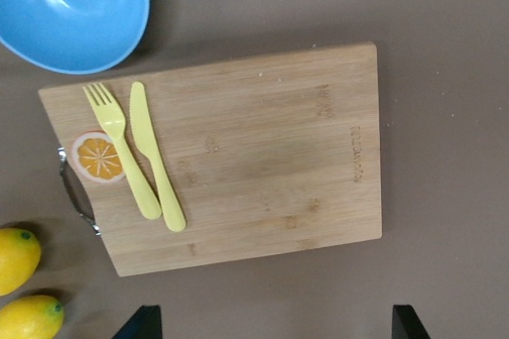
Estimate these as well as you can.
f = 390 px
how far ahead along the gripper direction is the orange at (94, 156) 0.24 meters
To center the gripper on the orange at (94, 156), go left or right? left
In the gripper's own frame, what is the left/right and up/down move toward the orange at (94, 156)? left 0.20 meters and up 0.05 meters
